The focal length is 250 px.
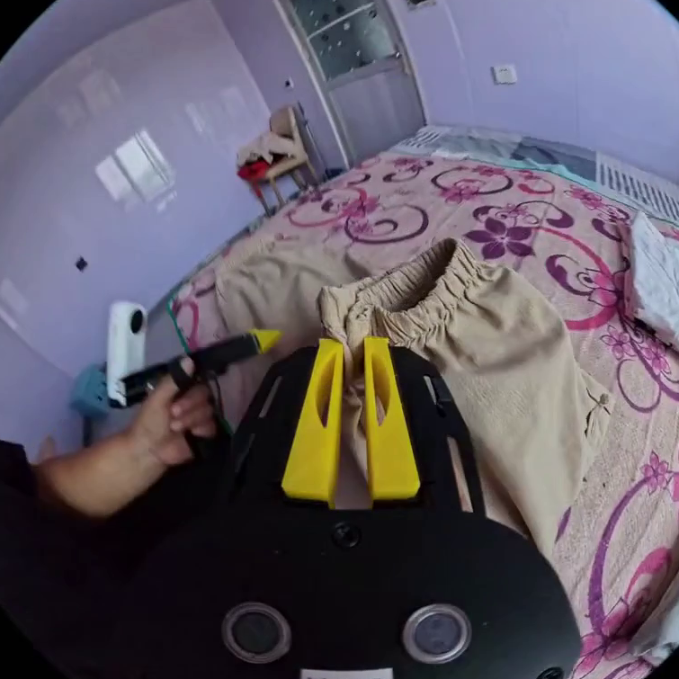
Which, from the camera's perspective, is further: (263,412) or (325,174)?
(325,174)

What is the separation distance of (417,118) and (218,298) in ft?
5.44

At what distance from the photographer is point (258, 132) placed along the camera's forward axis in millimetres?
2017

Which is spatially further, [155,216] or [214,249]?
[214,249]

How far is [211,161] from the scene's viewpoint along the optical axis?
192.8 centimetres

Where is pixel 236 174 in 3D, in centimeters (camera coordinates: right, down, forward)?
(-104.5, -164.9, 212.4)

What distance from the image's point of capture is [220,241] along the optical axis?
2.39 m

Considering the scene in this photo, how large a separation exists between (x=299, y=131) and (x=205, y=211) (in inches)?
46.35

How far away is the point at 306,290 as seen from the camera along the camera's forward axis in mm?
463

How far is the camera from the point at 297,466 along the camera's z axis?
6.5 centimetres

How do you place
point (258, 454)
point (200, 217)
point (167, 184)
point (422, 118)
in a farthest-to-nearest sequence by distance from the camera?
point (200, 217) > point (167, 184) > point (422, 118) > point (258, 454)

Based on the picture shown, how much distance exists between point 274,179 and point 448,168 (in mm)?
1993

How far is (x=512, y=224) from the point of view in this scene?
1.493 ft

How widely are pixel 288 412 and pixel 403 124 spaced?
1.97m

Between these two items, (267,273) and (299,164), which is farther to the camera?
(299,164)

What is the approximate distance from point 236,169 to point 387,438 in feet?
9.42

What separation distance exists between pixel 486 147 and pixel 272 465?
1.32 metres

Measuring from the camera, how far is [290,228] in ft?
2.43

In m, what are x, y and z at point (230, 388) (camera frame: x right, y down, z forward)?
(-0.202, 0.089, 0.441)

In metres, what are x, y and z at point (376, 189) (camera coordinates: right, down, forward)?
(0.117, -0.498, 0.752)

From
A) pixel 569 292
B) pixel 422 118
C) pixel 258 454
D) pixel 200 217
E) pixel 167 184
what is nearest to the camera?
pixel 258 454

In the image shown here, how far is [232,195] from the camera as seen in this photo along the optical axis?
2.22m

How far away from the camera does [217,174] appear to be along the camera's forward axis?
2024 mm
